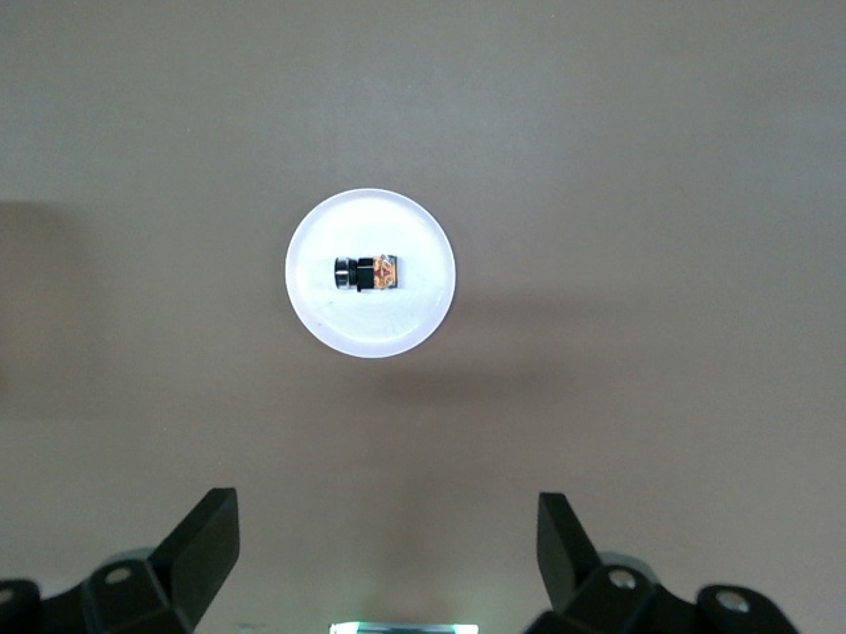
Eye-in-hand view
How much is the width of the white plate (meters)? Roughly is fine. Roughly 0.19 m.
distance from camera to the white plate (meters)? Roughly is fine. Roughly 0.56 m.
